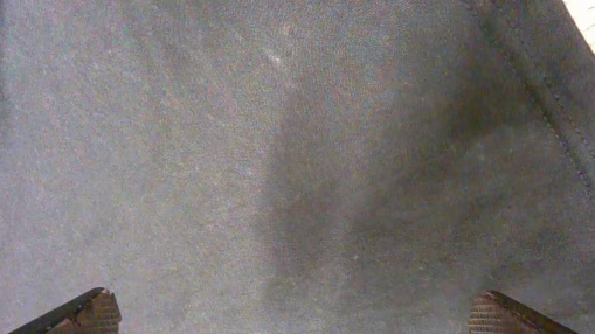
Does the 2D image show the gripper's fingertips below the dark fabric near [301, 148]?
yes
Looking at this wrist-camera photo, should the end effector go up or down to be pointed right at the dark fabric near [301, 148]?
up
